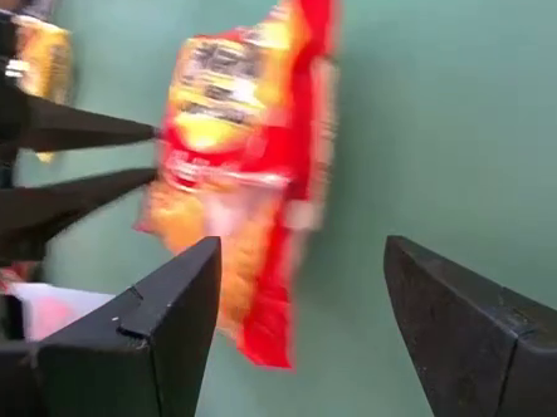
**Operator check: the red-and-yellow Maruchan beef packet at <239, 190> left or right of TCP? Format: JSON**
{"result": "left"}

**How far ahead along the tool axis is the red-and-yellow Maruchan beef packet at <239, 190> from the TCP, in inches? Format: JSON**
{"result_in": 1.7}

